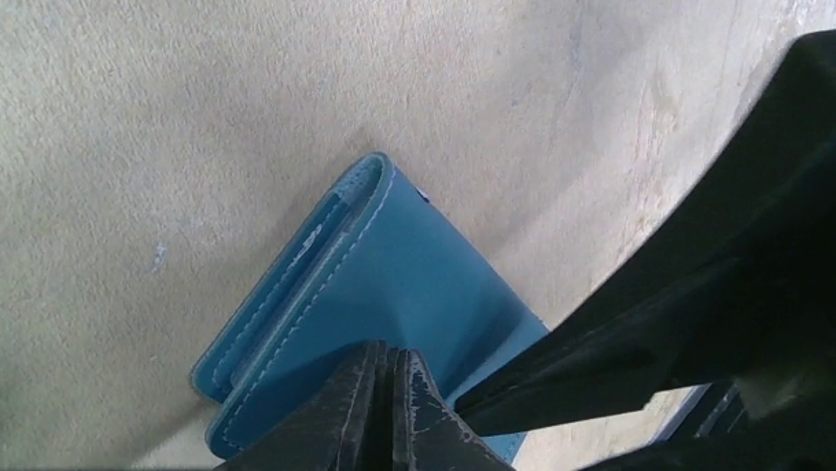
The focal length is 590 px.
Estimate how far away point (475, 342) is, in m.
0.172
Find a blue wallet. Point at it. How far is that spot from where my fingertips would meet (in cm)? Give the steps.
Where the fingertips would meet: pixel (387, 359), depth ≈ 14.8 cm
Blue wallet: pixel (379, 276), depth ≈ 14.6 cm
Ahead = object depth - fingertip depth = 14.6 - 14.8 = -0.2 cm
Right of the fingertips ≈ -0.2 cm
Down from the fingertips ≈ -2.1 cm
Total distance = √(ahead² + right² + down²) = √((-0.2)² + (-0.2)² + (-2.1)²) = 2.1 cm
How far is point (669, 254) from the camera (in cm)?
12.3
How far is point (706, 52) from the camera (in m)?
0.262
